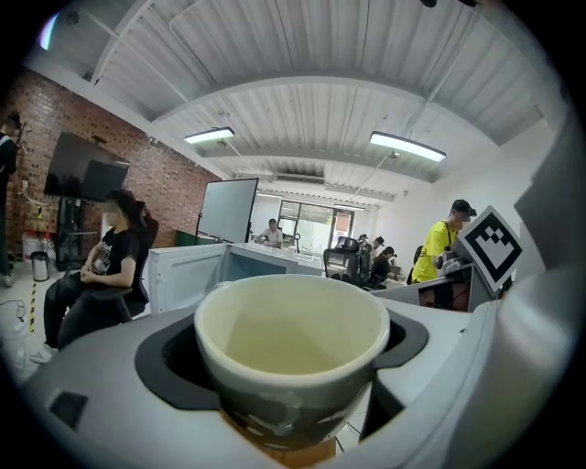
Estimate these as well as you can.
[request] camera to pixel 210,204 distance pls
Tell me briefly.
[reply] Maybe 2.00 metres.
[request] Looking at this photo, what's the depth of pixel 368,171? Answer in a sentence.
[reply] It's 3.01 metres away.
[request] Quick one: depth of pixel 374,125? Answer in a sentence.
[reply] I'd estimate 1.60 metres.
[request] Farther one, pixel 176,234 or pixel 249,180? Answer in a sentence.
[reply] Pixel 176,234 is the farther one.
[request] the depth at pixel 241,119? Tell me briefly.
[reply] About 1.98 metres.
